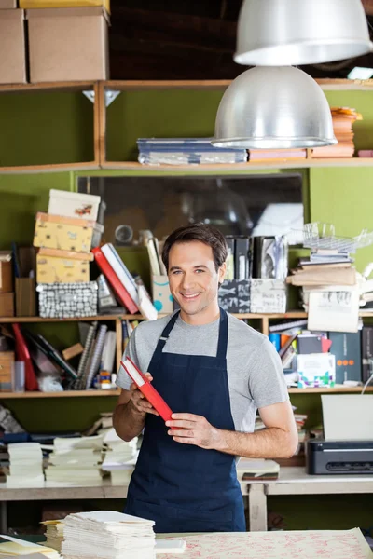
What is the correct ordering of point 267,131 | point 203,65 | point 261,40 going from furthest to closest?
point 203,65 > point 267,131 > point 261,40

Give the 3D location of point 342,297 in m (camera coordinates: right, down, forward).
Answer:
(0.89, 0.10, 4.81)

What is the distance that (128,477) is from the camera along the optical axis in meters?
4.46

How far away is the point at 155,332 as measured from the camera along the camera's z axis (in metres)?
3.04

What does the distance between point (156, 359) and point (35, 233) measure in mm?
1911

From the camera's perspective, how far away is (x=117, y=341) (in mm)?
4809

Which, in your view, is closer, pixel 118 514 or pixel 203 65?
pixel 118 514

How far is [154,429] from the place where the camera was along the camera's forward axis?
2.94m

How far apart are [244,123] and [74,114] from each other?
2693mm

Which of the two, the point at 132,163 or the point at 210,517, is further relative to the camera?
the point at 132,163

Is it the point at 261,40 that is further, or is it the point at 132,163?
the point at 132,163

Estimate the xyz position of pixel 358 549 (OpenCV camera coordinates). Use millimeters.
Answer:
(501, 786, 2463)

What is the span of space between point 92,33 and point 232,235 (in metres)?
1.40

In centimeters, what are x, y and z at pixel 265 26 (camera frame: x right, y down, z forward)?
(18, -59, 197)

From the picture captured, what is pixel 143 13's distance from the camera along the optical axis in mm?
6969

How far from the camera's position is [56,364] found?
4.90 m

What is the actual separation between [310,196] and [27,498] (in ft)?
7.72

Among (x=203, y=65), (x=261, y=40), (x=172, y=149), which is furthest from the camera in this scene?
(x=203, y=65)

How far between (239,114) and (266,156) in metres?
2.19

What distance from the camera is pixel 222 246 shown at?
9.78ft

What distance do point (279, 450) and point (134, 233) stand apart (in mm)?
2518

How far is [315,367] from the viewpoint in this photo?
4.86m

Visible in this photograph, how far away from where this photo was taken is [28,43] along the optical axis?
15.3 feet
